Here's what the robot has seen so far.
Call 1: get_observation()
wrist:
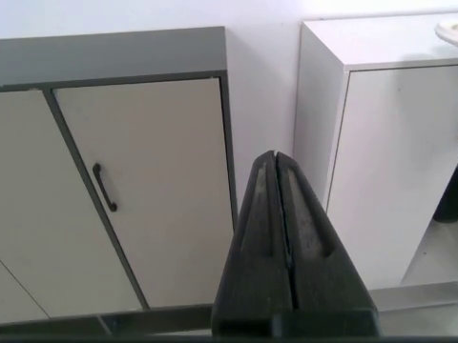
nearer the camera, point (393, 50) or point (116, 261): Point (393, 50)
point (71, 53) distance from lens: 49.6 centimeters
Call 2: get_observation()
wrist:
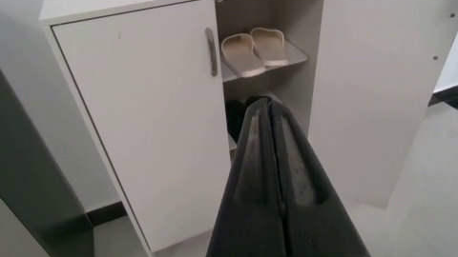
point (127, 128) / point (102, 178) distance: 40.3 centimeters
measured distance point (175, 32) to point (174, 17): 2.1 centimeters
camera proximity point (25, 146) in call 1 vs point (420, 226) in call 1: Point (25, 146) in call 1
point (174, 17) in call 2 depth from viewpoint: 44.7 centimeters
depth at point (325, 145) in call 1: 50.5 centimeters
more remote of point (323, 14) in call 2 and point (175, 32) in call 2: Point (323, 14) in call 2
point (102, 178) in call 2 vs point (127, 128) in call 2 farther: Point (102, 178) in call 2
